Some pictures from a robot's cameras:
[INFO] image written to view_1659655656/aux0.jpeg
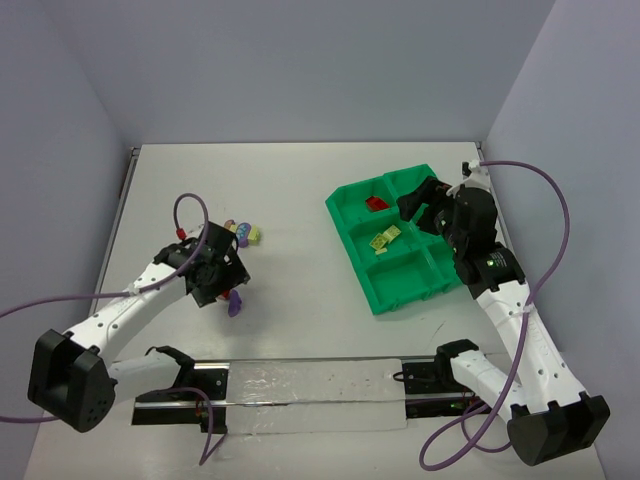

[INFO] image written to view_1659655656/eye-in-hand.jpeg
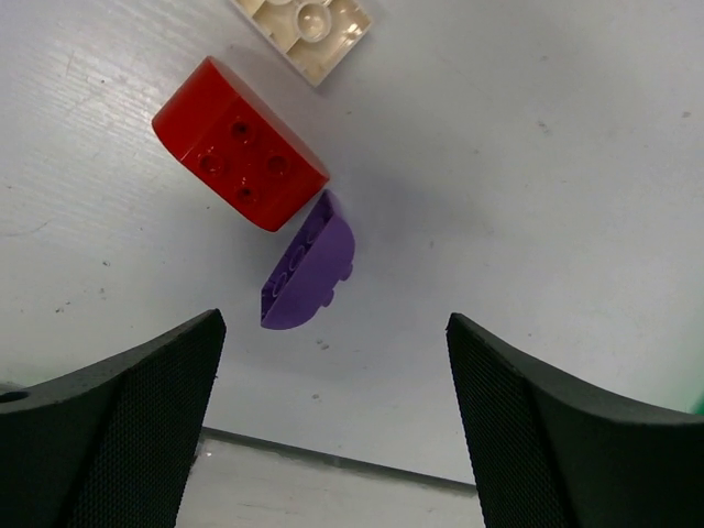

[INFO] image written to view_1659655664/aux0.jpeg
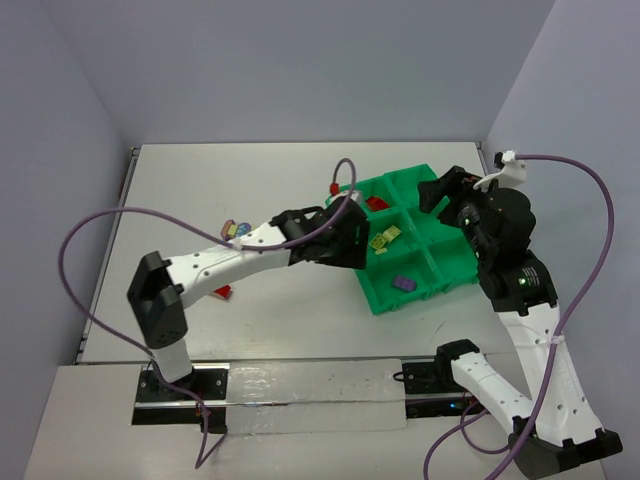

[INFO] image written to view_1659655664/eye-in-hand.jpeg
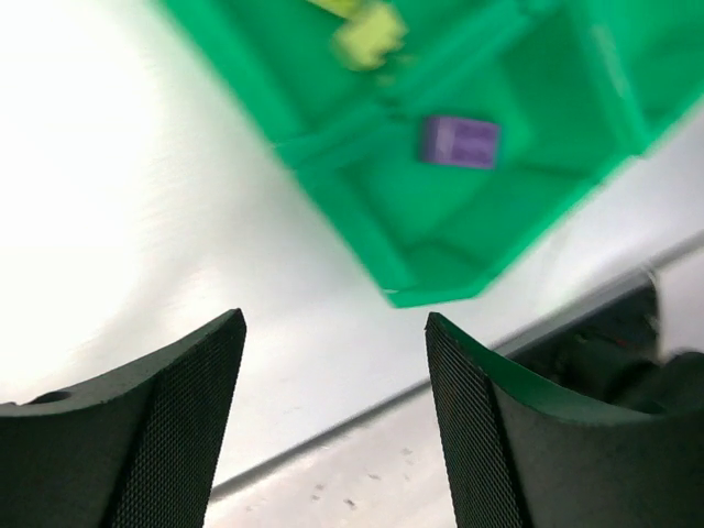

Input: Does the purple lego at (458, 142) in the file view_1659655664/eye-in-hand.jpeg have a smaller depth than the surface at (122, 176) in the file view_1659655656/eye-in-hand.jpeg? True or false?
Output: False.
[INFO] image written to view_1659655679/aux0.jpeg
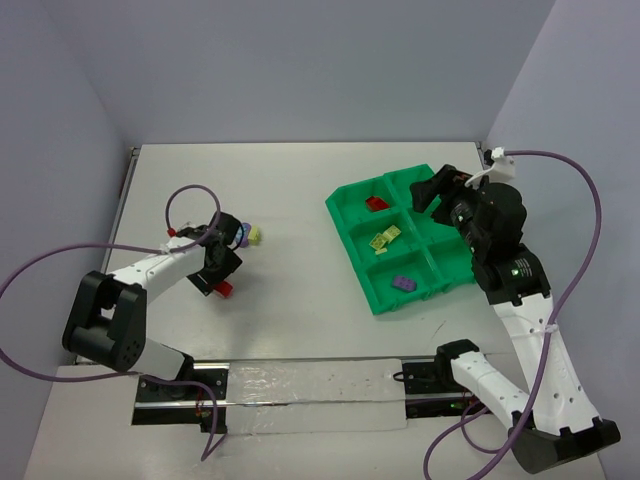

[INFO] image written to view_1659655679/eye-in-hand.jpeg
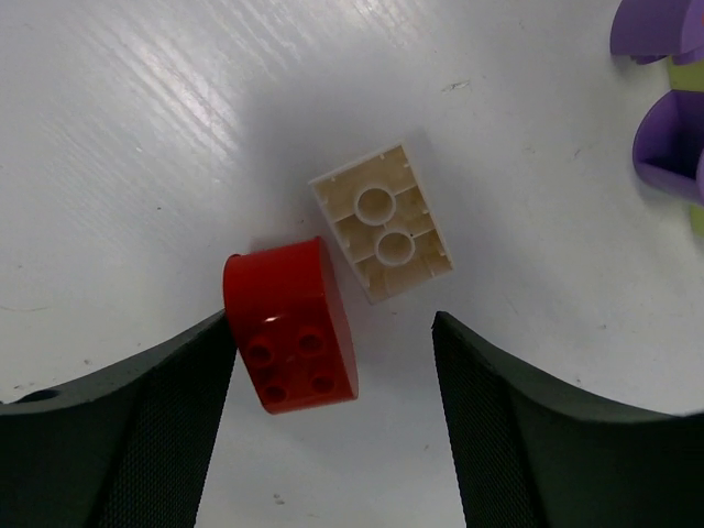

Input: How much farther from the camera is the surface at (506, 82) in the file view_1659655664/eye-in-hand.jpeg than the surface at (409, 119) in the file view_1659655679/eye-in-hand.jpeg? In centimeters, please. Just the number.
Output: 15.3
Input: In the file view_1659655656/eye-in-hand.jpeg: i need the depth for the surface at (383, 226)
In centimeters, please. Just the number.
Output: 21.5
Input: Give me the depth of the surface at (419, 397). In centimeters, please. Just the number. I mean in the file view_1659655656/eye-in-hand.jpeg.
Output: 27.9
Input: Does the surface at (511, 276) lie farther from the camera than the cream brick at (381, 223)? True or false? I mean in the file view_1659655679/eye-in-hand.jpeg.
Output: True.
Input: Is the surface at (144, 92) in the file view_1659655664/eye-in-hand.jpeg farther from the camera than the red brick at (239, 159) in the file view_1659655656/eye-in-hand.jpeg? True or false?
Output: True.
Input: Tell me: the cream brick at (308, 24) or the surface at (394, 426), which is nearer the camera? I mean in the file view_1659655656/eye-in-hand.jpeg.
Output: cream brick at (308, 24)
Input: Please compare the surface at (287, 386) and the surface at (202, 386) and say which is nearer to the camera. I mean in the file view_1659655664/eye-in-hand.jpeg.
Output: surface at (202, 386)
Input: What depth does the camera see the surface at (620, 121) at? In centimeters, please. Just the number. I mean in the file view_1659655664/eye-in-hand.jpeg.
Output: 26.2
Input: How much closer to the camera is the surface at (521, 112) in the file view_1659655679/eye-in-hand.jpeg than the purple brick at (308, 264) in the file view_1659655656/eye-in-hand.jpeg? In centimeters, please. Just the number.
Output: 4.1
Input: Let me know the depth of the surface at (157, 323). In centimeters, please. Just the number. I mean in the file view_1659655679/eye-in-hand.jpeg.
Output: 17.5
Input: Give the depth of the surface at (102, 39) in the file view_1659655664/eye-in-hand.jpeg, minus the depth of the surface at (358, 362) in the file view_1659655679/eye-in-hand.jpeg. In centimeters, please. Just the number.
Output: 4.4
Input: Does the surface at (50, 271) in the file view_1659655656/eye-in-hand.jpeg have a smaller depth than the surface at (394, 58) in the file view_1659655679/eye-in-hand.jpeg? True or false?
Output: False.
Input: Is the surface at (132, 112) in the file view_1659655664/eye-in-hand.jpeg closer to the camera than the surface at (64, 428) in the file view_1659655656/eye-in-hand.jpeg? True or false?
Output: False.
